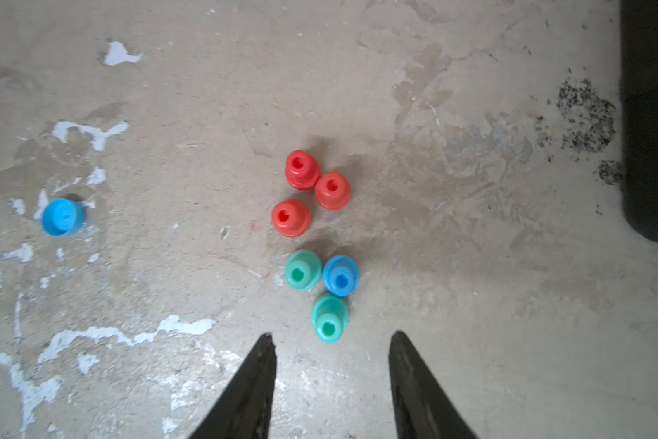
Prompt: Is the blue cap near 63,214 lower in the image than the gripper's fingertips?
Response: no

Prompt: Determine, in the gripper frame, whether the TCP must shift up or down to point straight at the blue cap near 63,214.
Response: down

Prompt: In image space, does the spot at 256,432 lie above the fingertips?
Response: no

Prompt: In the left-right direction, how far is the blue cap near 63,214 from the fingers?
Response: 20.3 centimetres left

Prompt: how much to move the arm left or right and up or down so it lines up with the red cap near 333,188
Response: 0.1 centimetres right and 0.5 centimetres up

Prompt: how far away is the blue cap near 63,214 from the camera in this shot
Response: 21.1 centimetres

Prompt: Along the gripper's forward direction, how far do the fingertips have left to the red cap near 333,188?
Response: 10.6 centimetres

